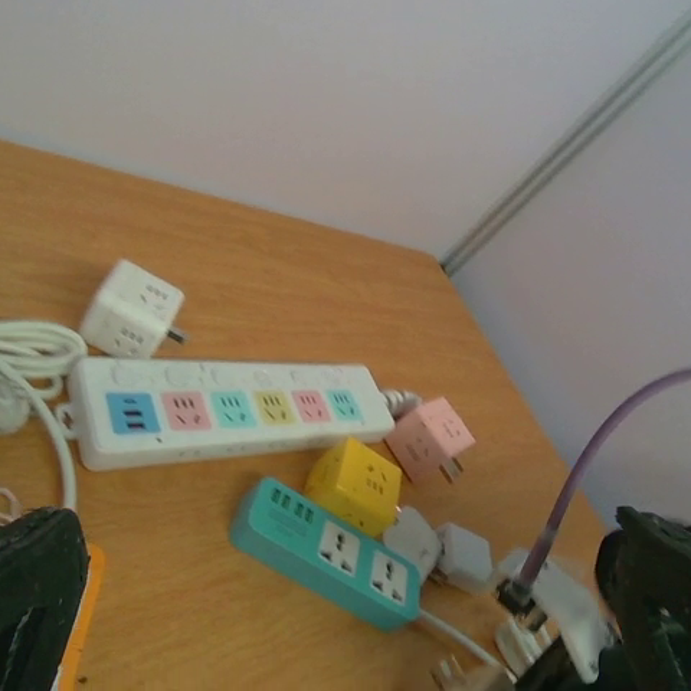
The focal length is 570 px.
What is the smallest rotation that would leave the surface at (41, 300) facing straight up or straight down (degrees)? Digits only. 0
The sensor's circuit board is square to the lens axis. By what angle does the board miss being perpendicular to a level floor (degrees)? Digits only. 33
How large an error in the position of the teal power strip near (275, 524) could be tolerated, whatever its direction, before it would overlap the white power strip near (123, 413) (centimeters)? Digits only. 3
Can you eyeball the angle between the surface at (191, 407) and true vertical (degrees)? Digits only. 90
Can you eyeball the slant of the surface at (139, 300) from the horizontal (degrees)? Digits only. 2
